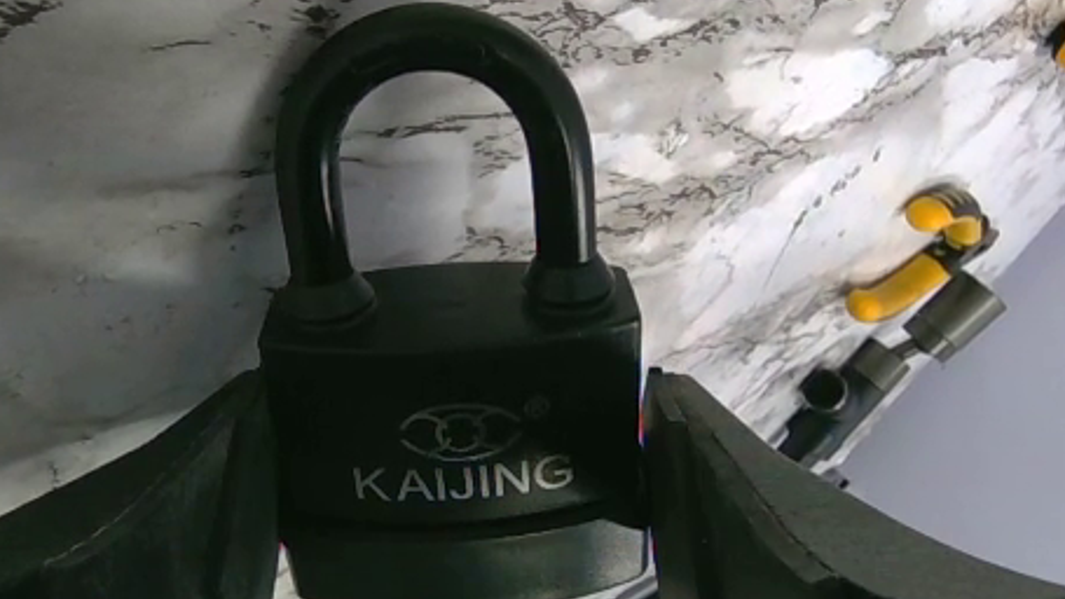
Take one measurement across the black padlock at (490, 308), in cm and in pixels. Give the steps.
Actual span ≈ 5.0 cm
Edges: (269, 313), (634, 305)
Span in the image = sqrt((634 - 269)^2 + (313 - 305)^2) = 365 px
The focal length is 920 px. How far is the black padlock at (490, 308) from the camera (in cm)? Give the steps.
Depth = focal length * actual span / span in the image = 920 * 5.0 / 365 = 12.6 cm
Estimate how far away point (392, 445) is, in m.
0.125
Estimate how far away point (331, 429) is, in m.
0.125
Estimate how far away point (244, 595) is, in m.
0.112
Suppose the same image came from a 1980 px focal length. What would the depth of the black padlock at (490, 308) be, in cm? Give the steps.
Depth = focal length * actual span / span in the image = 1980 * 5.0 / 365 = 27.1 cm
